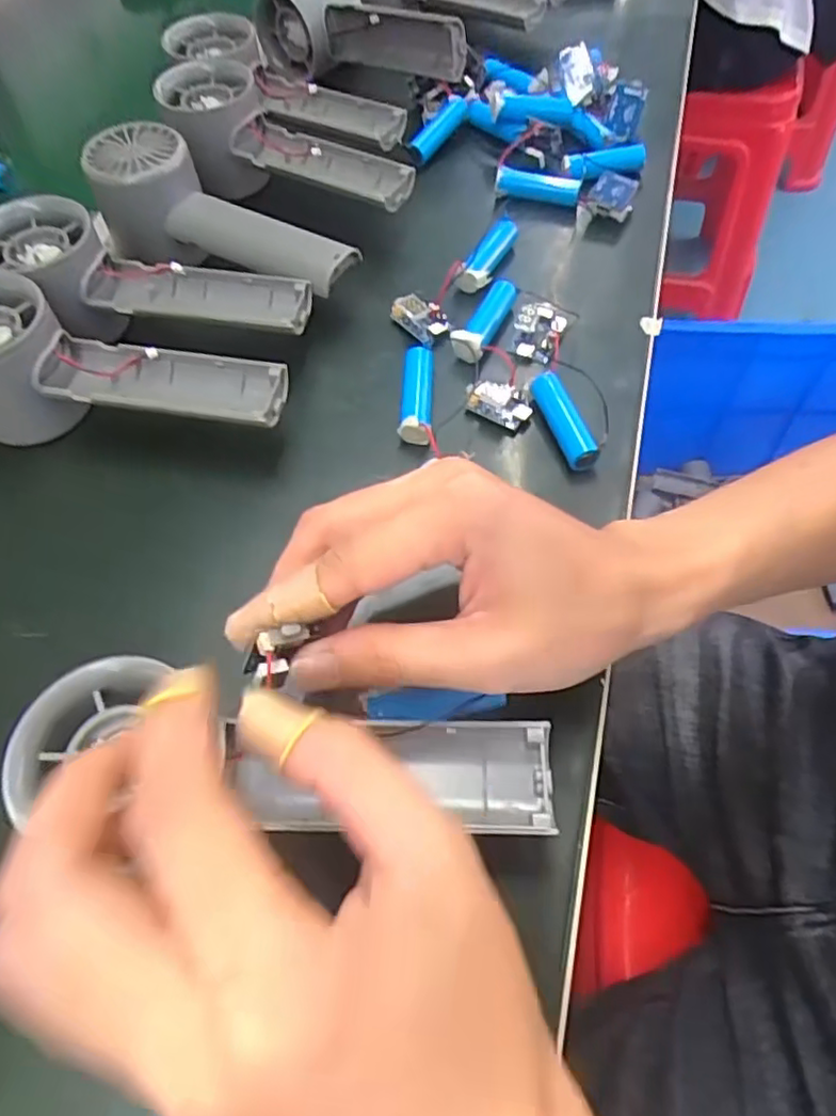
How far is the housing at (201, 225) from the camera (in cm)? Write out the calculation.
Opposite edges: (87, 143), (325, 298)
Actual size ~ 15.1 cm
Apparent size = sqrt((325 - 87)**2 + (298 - 143)**2) = 284 px
Focal length ~ 670 px
Depth = focal length * actual size / apparent size = 670 * 15.1 / 284 = 35.6 cm
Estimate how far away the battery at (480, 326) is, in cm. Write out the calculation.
Opposite edges: (510, 281), (457, 358)
Actual size ~ 4.8 cm
Apparent size = sqrt((510 - 457)**2 + (358 - 281)**2) = 93 px
Depth = focal length * actual size / apparent size = 670 * 4.8 / 93 = 34.6 cm
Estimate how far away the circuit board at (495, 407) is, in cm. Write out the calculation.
Opposite edges: (468, 388), (530, 418)
Actual size ~ 3.3 cm
Apparent size = sqrt((530 - 468)**2 + (418 - 388)**2) = 69 px
Depth = focal length * actual size / apparent size = 670 * 3.3 / 69 = 32.0 cm
